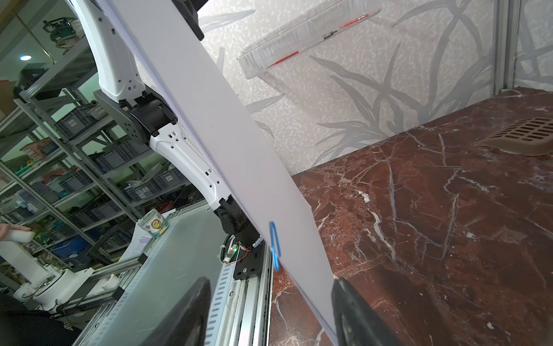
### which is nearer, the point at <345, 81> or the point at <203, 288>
The point at <203, 288>.

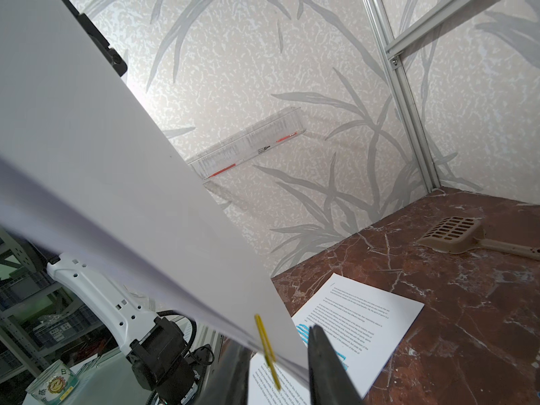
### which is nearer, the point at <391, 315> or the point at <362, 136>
The point at <391, 315>.

